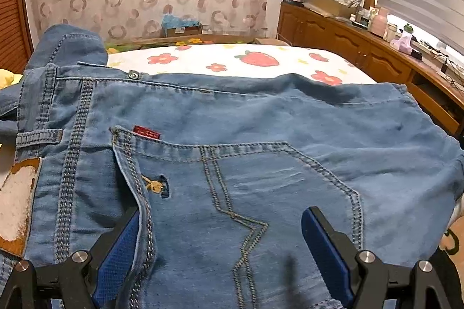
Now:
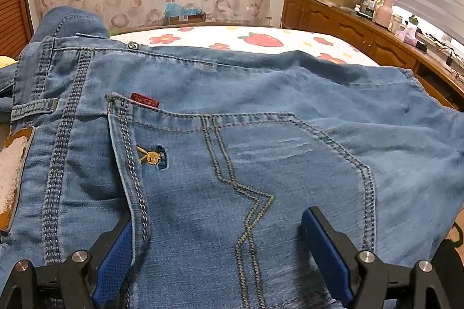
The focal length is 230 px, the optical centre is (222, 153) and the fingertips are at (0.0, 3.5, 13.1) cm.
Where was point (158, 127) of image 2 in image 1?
[160, 157]
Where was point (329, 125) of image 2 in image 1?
[321, 152]
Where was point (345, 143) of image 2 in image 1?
[336, 171]
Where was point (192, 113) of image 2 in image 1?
[192, 144]
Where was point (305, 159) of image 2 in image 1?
[297, 188]
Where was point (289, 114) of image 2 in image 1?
[283, 143]
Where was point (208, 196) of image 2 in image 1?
[208, 225]
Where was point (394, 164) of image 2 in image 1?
[383, 189]
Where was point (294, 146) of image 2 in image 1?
[287, 176]
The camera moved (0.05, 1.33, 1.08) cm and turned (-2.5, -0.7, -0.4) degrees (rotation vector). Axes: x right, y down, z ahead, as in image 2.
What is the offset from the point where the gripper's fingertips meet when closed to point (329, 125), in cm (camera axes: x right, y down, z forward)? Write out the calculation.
In image 1: (321, 152)
Lens distortion: too large to triangulate
Estimated depth ≈ 16.1 cm
Right of the camera ≈ 8.2 cm
Down from the camera ≈ -2.1 cm
Offset = (right, down, depth) - fingertips = (8.2, -2.1, 16.1) - (0.0, 3.5, 13.1) = (8.2, -5.6, 3.0) cm
Between the fingers? no
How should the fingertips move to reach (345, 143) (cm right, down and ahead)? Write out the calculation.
In image 1: (336, 171)
Lens distortion: too large to triangulate
Estimated depth ≈ 14.9 cm
Right of the camera ≈ 8.9 cm
Down from the camera ≈ -0.7 cm
Offset = (right, down, depth) - fingertips = (8.9, -0.7, 14.9) - (0.0, 3.5, 13.1) = (8.9, -4.2, 1.8) cm
Between the fingers? no
